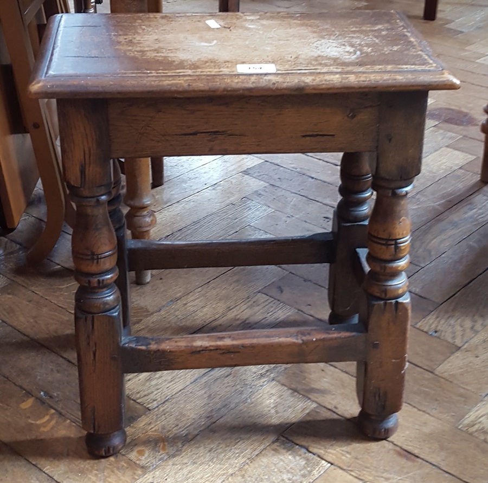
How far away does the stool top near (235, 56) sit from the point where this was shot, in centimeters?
The stool top near (235, 56) appears at a camera distance of 113.3 cm.
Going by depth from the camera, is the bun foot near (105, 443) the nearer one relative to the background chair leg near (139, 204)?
yes
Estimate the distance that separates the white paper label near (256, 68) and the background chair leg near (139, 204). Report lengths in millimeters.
The direct distance between the white paper label near (256, 68) and the background chair leg near (139, 204) works out to 502 mm.
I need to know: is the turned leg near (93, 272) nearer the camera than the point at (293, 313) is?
yes
